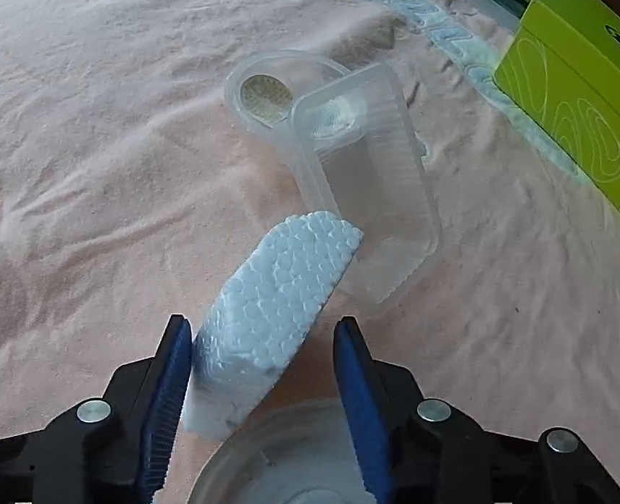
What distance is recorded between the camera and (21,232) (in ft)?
0.497

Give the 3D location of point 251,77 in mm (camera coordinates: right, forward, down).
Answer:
(-27, 205, -85)

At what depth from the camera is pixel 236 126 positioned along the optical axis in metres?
0.216

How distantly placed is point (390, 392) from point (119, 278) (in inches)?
4.47

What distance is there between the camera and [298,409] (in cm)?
15.0

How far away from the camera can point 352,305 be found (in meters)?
0.185

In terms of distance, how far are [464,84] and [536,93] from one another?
0.208 ft

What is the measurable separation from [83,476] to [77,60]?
227mm

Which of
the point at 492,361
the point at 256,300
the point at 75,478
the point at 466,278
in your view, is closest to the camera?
the point at 75,478

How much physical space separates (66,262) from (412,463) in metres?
0.142

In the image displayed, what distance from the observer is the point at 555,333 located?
0.698 feet

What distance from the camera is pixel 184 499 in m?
0.128

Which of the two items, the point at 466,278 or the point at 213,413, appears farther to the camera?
the point at 466,278

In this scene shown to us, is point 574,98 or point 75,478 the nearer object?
point 75,478

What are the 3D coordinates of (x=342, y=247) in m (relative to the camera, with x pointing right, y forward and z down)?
(0.009, 0.130, -0.001)

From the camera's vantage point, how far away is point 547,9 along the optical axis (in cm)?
25.9

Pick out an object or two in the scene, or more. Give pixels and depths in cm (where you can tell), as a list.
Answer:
- pink blanket [7, 158]: 16.6 cm
- clear round cup [268, 86]
- clear rectangular tray [376, 173]
- white foam block [282, 282]: 11.9 cm
- lime-green box [616, 115]: 26.4 cm

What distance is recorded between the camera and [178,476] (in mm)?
131
